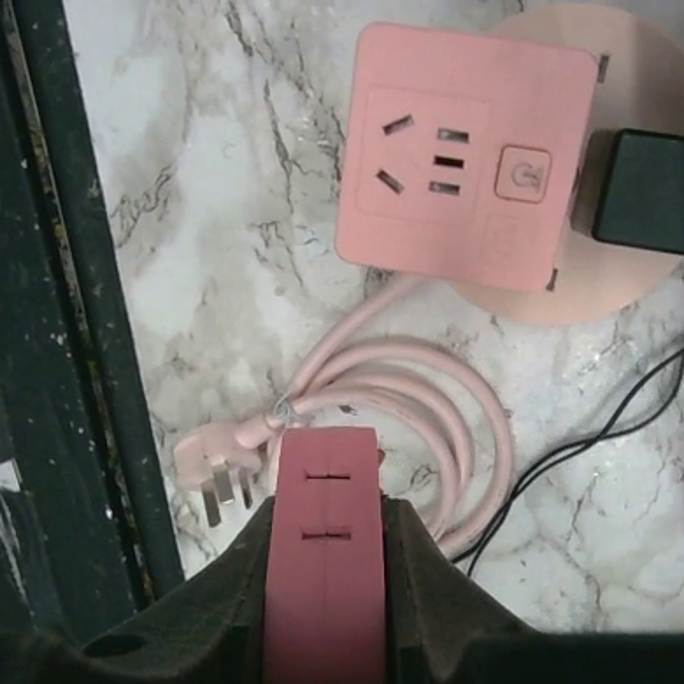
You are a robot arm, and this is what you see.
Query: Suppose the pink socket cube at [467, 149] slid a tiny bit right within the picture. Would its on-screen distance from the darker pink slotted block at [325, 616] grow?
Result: yes
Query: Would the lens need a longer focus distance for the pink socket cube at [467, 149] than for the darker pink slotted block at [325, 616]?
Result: yes
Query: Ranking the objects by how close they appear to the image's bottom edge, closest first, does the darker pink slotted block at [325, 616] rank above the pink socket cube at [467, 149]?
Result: yes
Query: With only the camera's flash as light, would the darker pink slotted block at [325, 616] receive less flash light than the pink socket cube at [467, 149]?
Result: no
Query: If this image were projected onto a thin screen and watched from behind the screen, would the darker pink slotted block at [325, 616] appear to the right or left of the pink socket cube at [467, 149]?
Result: right
